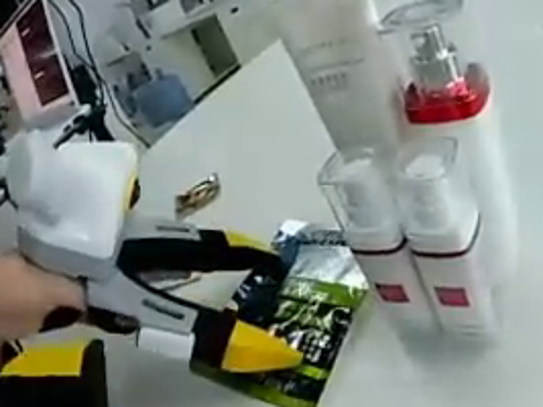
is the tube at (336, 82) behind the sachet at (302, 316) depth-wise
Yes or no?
No
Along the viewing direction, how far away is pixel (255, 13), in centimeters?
278.4
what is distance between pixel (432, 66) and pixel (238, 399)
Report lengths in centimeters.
22.8
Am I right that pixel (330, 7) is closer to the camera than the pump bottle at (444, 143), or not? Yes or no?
No
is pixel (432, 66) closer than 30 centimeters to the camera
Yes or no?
Yes
